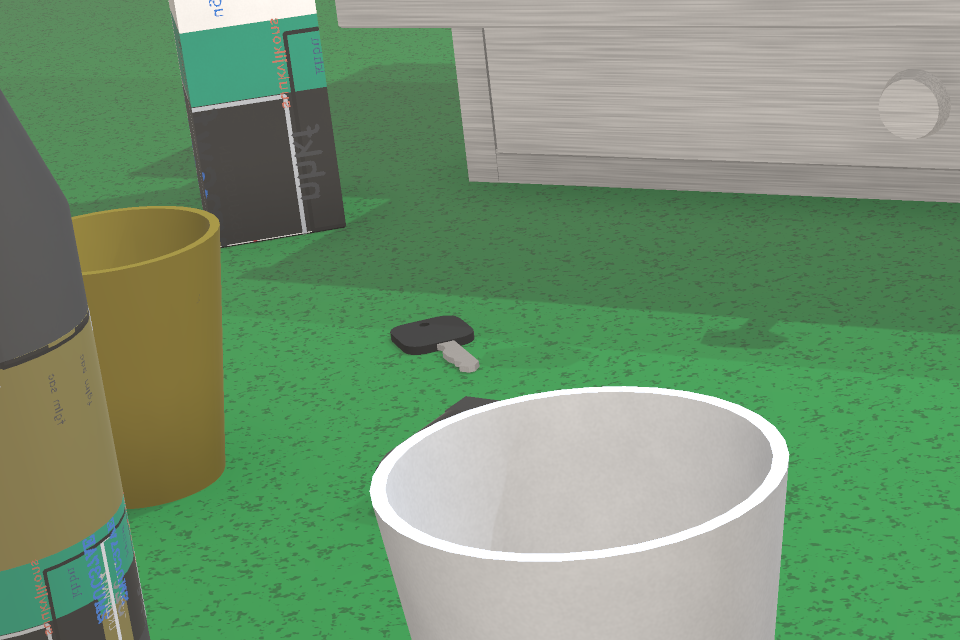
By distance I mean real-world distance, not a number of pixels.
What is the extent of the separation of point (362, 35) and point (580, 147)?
0.446 metres

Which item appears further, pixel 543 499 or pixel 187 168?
pixel 187 168

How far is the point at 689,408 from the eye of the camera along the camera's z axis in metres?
0.402

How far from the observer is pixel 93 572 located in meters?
0.422

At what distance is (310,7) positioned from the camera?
2.748 ft

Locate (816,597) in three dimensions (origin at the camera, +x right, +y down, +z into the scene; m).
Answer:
(0.086, 0.071, 0.506)

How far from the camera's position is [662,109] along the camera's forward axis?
84.6cm

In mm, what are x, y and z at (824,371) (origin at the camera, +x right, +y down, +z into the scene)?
(114, 17, 651)

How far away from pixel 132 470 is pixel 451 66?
1.983 ft

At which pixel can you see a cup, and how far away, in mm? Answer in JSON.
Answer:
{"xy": [158, 344], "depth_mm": 586}

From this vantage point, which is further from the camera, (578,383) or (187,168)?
(187,168)

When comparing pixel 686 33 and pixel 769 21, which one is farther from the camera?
pixel 686 33

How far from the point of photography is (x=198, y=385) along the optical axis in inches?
23.69

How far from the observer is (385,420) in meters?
0.653

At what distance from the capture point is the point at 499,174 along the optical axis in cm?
91.2

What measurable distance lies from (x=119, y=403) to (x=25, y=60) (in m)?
0.797

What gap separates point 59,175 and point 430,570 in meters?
0.709

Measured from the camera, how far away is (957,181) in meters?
0.804
